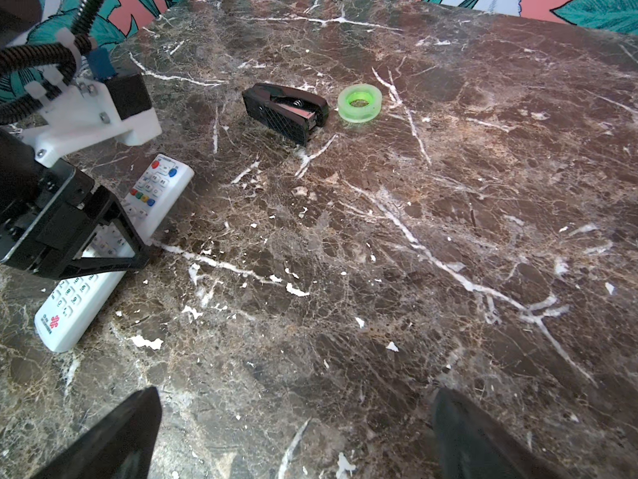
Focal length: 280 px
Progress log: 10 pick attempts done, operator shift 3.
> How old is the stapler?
The photo doesn't show how old the stapler is, so I can't tell.
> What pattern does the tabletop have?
Brown marbling with white veins
> Which is nearer in depth, the small green tape roll at (359, 102) or the remote control at (73, 304)?
The nearer one is the remote control.
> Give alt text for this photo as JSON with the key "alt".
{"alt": "A black and white robot gripper over a white remote control on a brown marbled surface, with a black stapler and a green tape roll nearby"}
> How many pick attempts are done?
10 pick attempts are done.
